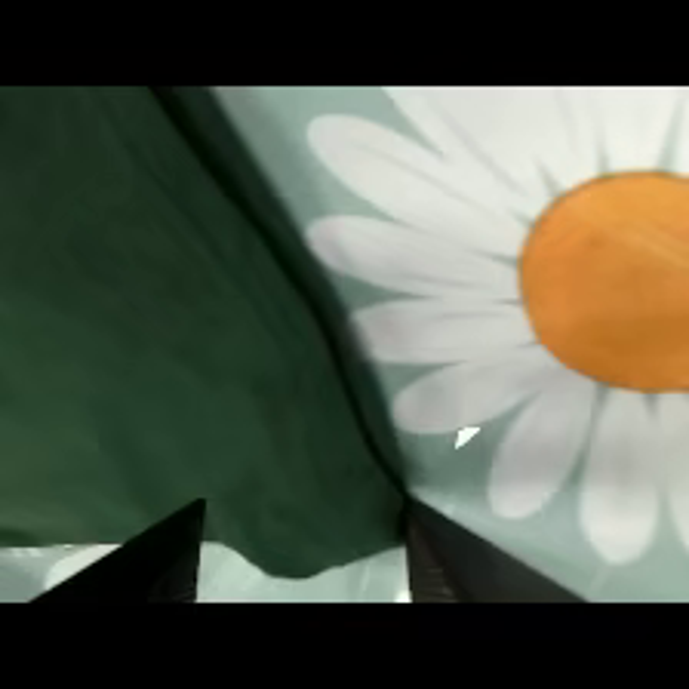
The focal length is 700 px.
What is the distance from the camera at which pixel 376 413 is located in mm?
161

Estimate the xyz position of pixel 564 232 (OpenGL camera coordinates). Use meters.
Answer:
(0.043, 0.025, -0.115)

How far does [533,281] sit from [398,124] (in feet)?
0.117

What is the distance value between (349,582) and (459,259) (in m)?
0.113

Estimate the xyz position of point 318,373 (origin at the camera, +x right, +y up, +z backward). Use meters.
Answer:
(0.004, 0.002, -0.160)

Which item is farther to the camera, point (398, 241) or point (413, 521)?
point (413, 521)

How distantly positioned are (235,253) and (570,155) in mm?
69

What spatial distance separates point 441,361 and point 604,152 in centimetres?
5.1

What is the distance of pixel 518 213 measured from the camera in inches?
4.63

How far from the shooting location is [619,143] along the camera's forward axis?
0.104m

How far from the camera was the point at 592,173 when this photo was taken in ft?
0.355

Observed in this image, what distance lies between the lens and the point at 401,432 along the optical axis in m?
0.161

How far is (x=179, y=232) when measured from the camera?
15.2 cm

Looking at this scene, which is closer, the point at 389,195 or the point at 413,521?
the point at 389,195

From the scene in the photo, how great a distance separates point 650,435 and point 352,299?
6.2 cm

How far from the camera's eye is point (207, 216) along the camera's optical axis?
14.8cm

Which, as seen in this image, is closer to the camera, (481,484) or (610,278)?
(610,278)

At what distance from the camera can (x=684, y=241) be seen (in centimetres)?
10.7

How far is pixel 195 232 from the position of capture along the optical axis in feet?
0.492

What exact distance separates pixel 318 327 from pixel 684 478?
7.7 centimetres

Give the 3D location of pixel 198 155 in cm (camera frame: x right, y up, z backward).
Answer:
(-2.0, 4.6, -14.2)
